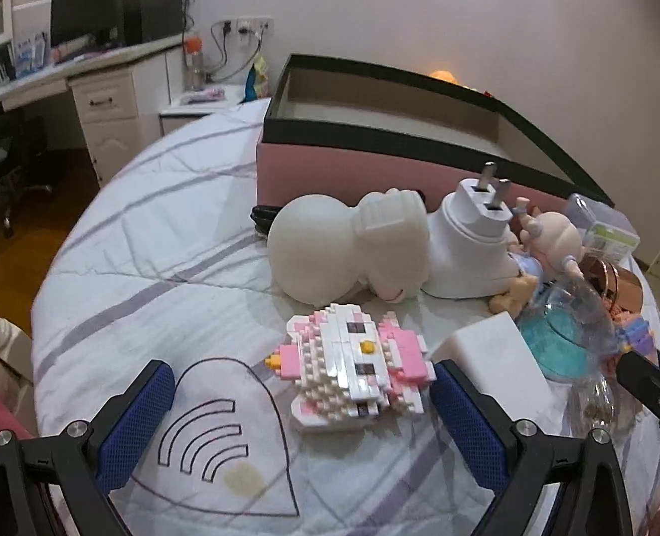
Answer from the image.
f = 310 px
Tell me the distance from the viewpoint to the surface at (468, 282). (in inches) About 5.5 inches.
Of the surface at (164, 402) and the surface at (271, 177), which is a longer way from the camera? The surface at (271, 177).
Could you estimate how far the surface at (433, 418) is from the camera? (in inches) About 4.1 inches.
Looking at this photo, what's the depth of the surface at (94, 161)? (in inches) About 36.9 inches.
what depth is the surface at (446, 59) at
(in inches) About 43.0 inches.
